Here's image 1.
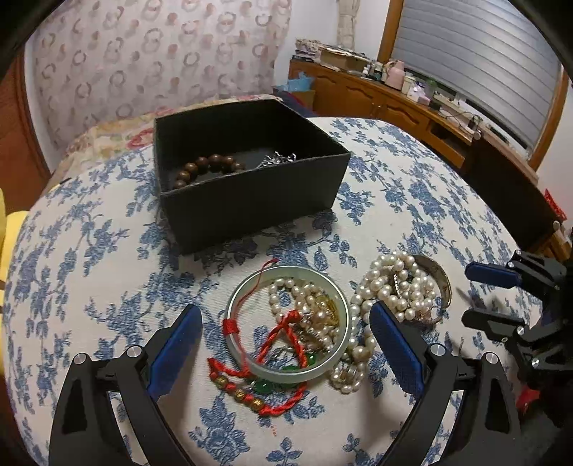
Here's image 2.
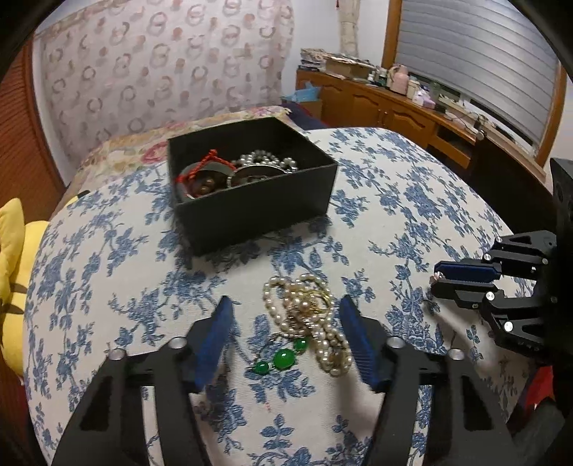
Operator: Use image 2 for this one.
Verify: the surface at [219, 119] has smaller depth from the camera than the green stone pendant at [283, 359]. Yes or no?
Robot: no
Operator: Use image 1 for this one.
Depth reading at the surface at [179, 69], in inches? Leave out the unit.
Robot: 49.0
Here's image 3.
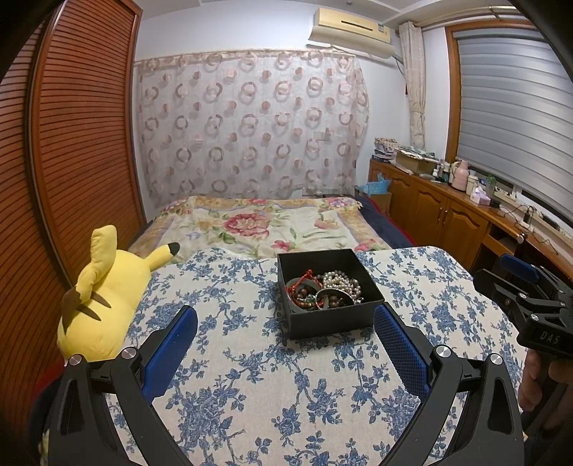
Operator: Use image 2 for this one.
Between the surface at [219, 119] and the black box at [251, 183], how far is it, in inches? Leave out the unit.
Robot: 49.7
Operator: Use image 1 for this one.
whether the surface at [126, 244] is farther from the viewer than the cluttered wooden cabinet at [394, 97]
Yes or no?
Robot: no
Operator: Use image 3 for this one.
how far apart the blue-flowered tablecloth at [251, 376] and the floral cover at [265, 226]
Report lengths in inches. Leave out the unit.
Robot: 39.4
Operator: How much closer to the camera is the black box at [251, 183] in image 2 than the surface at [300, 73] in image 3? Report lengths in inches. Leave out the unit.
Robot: 58.8
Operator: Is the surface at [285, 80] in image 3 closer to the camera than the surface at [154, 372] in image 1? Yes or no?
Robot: no
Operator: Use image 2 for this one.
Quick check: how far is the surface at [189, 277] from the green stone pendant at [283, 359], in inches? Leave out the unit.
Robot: 3.6
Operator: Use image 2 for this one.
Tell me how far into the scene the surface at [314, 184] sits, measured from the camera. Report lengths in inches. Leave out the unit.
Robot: 6.7
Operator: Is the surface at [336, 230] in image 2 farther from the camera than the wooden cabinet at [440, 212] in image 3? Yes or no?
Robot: no
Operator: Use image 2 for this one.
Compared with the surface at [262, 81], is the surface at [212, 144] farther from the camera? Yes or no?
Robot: no
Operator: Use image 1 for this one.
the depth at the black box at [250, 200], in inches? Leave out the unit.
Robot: 5.2
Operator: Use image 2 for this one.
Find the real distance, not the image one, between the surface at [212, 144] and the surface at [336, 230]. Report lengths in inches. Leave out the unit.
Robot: 6.5
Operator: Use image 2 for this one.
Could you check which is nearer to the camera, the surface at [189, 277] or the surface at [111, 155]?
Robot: surface at [189, 277]
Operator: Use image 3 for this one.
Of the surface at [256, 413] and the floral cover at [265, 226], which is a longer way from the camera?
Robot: floral cover at [265, 226]
